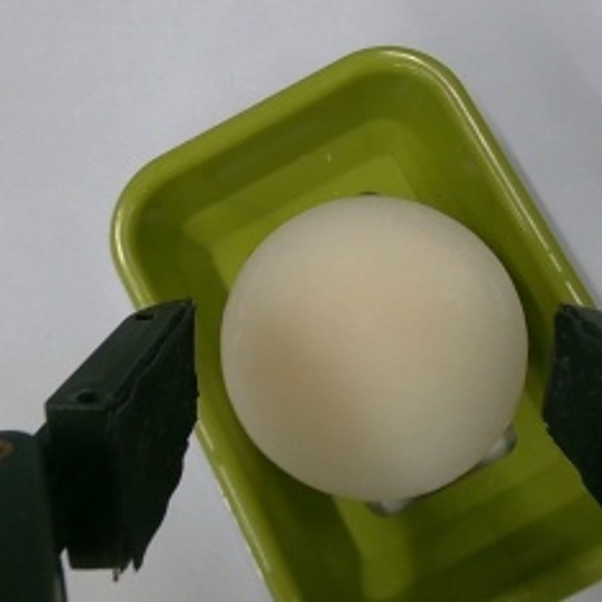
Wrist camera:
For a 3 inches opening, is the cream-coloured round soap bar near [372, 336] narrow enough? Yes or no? yes
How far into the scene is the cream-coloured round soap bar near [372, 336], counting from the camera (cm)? About 11.2 centimetres.
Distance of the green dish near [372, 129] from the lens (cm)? It's 14.9 centimetres away.
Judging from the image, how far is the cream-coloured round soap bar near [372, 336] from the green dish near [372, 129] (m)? Roughly 0.064 metres in a straight line.
